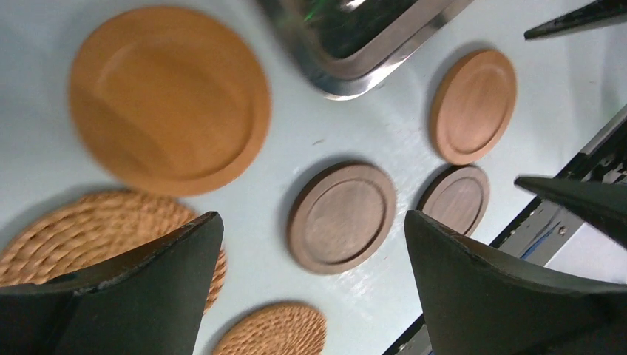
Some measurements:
In the photo, the dark brown coaster @ (x=344, y=205) is found to the right of the gripper.
In the pointing direction, the distance still to close between the jaws and the dark brown coaster @ (x=344, y=205) is 4.8 centimetres.
